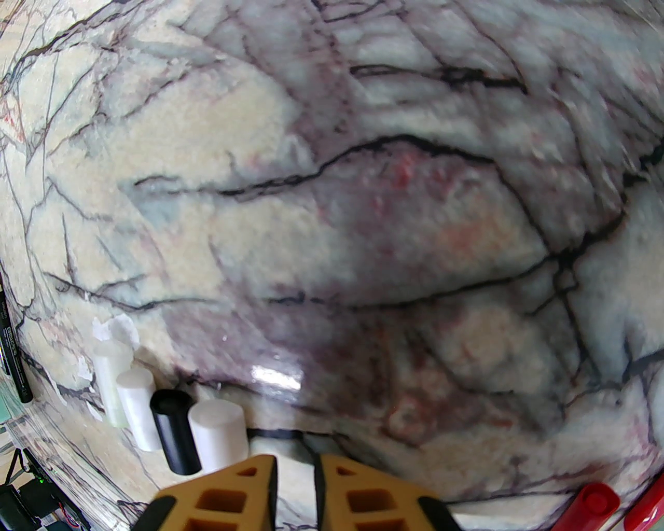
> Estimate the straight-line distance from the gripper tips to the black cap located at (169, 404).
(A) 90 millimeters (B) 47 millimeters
(B) 47 millimeters
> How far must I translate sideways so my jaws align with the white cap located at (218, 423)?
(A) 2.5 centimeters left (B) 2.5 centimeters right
(A) 2.5 centimeters left
